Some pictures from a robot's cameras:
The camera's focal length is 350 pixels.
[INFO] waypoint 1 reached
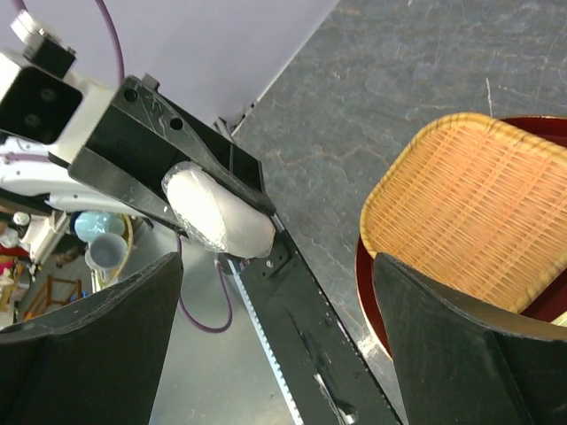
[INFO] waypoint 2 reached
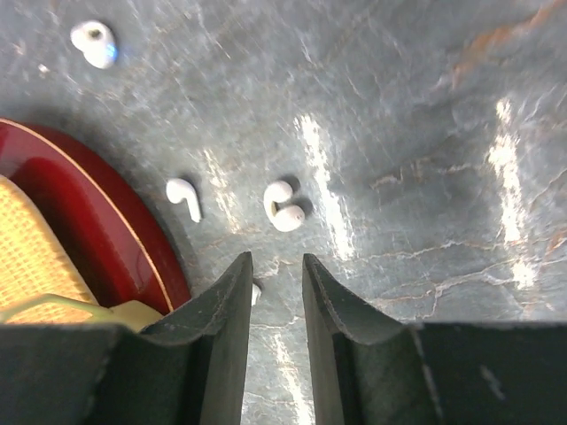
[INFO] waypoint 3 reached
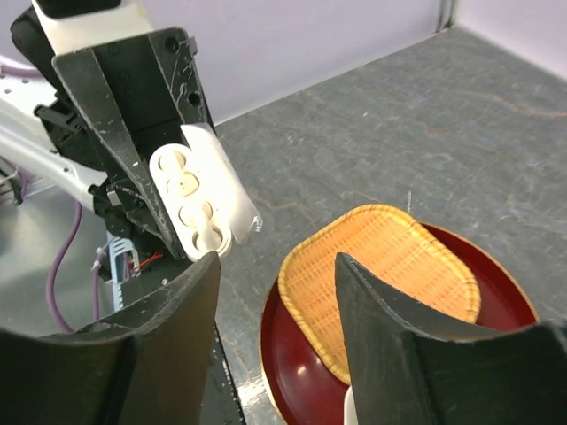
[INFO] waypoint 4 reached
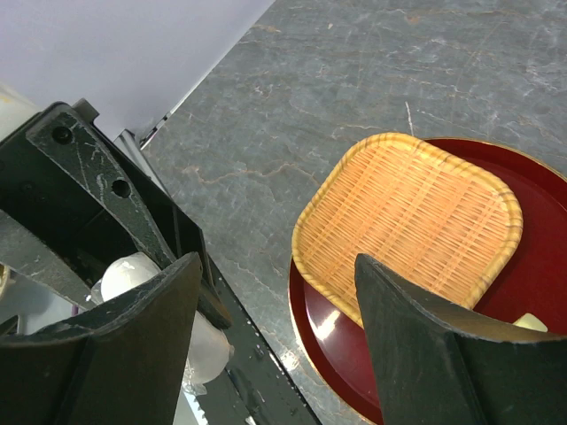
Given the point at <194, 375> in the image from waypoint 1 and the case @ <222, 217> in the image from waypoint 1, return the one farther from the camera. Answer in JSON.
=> {"answer": "point at <194, 375> in the image from waypoint 1"}
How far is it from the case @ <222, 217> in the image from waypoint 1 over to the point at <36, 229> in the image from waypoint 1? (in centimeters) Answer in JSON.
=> {"answer_cm": 137.1}
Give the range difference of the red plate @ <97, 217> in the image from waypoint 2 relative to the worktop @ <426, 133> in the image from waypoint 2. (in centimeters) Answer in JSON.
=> {"answer_cm": 12.3}
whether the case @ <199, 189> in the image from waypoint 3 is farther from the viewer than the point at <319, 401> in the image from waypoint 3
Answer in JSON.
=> {"answer": false}
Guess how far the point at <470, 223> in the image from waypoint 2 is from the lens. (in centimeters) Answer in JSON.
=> {"answer_cm": 16.0}
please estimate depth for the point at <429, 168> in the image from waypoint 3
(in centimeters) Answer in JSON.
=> {"answer_cm": 54.2}
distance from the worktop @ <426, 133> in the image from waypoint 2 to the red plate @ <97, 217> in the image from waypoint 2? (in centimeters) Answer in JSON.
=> {"answer_cm": 24.9}
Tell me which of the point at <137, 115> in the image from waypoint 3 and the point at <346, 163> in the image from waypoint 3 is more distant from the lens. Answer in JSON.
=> {"answer": "point at <346, 163> in the image from waypoint 3"}
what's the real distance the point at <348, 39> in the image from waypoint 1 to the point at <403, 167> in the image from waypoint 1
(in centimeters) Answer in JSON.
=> {"answer_cm": 29.9}
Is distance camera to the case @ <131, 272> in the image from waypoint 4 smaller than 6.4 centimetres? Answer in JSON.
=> {"answer": false}
